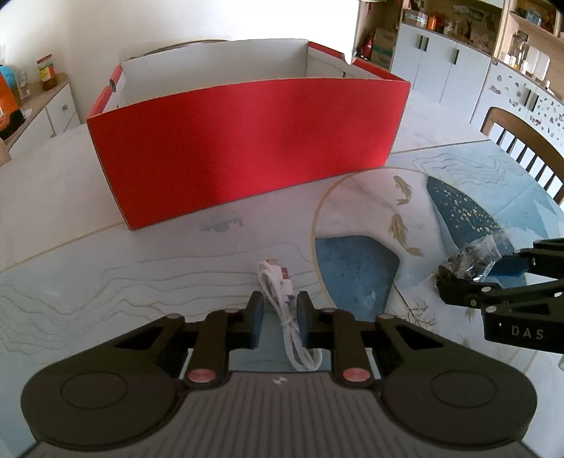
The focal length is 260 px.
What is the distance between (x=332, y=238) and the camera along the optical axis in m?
0.210

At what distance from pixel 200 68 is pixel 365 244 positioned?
30.3 cm

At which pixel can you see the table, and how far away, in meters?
[71,268], 0.173 meters

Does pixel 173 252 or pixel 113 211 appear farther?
pixel 113 211

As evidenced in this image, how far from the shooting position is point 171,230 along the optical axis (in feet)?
0.676

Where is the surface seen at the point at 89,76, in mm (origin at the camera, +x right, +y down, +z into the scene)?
(-727, -608, 677)

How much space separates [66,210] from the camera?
216mm

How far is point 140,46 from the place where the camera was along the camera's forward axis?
27.58 inches

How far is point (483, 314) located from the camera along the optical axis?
0.114 meters

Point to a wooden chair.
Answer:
(529, 148)

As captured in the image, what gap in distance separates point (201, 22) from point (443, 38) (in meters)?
1.939

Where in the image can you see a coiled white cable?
(282, 299)

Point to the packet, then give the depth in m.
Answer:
[469, 261], 0.158 m

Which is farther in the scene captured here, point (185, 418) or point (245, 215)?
point (245, 215)

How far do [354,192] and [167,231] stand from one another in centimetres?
17.6

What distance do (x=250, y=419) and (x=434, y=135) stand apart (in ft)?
1.554

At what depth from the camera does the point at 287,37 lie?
0.917 meters

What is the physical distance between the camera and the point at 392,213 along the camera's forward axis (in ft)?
0.768

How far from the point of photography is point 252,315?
0.106 m

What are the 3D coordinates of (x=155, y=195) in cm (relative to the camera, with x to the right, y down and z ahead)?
(-9.6, -3.1, 18.8)
